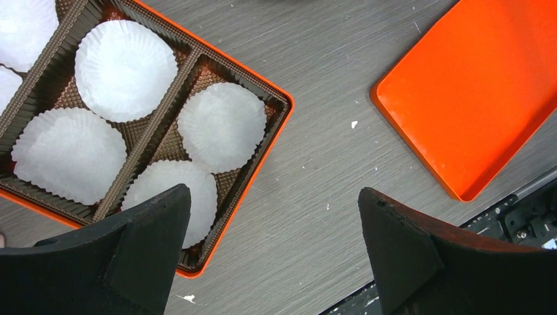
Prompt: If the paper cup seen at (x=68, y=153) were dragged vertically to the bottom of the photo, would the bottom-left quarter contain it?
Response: yes

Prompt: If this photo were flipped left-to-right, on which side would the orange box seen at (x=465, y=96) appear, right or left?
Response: left

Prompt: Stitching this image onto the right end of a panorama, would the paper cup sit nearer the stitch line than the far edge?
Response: yes

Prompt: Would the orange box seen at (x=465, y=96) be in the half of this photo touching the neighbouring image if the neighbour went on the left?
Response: no

